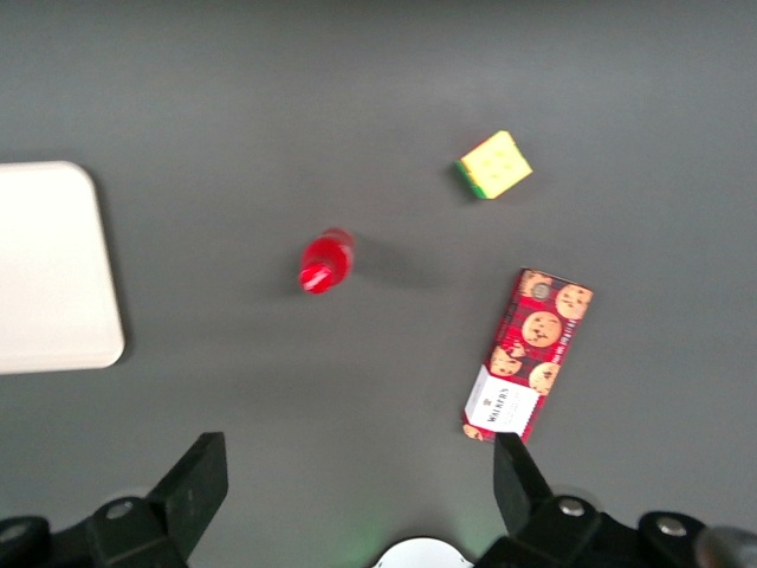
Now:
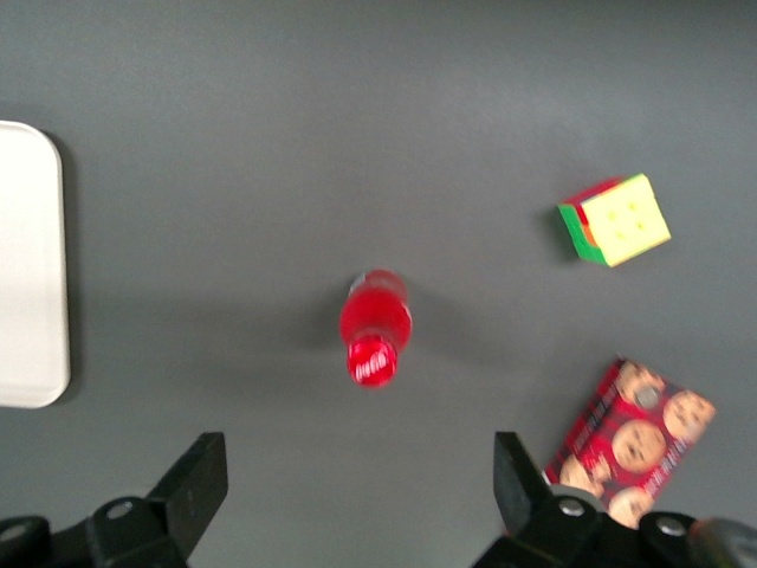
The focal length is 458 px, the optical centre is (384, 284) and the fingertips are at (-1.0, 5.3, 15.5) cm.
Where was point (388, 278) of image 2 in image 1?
[338, 233]
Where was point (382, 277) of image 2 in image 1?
[334, 232]
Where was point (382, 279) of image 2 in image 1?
[333, 234]
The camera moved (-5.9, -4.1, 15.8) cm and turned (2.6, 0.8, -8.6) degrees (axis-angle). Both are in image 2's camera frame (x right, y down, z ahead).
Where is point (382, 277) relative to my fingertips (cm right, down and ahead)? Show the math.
Match in image 1: (334, 232)
Lens distortion: small
Corrected for the turn = (334, 232) rotated by (-2.6, -0.8, 8.6) degrees = (335, 245)
Parallax in x = 335 − 382 = -47 px
Pixels from centre = 335 − 384 = -49 px
Depth = (focal length × move right − pixels from centre × move ahead) ÷ parallax = (458 × (-5.9) − (-49) × 15.8) ÷ (-47) = (-2702.2 − (-774.2)) ÷ (-47) = -1928 ÷ (-47) = 41.0 cm
Right of the camera = (x − centre x) × depth ÷ focal length = (382 − 384) × 41.0 ÷ 458 = -0.2 cm
Down from the camera = (y − centre y) × depth ÷ focal length = (277 − 284) × 41.0 ÷ 458 = -0.6 cm
From the fingertips = (right, down, depth) − fingertips = (-0.2, -0.6, 41.0) − (-1.0, 5.3, 15.5) = (0.8, -5.9, 25.5) cm
Between the fingers? no
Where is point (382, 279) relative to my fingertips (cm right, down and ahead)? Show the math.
Match in image 1: (333, 234)
Lens distortion: small
Corrected for the turn = (333, 234) rotated by (-2.6, -0.8, 8.6) degrees = (333, 247)
Parallax in x = 333 − 382 = -49 px
Pixels from centre = 333 − 384 = -51 px
Depth = (focal length × move right − pixels from centre × move ahead) ÷ parallax = (458 × (-5.9) − (-51) × 15.8) ÷ (-49) = (-2702.2 − (-805.8)) ÷ (-49) = -1896.4 ÷ (-49) = 38.7 cm
Right of the camera = (x − centre x) × depth ÷ focal length = (382 − 384) × 38.7 ÷ 458 = -0.2 cm
Down from the camera = (y − centre y) × depth ÷ focal length = (279 − 284) × 38.7 ÷ 458 = -0.4 cm
From the fingertips = (right, down, depth) − fingertips = (-0.2, -0.4, 38.7) − (-1.0, 5.3, 15.5) = (0.8, -5.7, 23.2) cm
Between the fingers? no
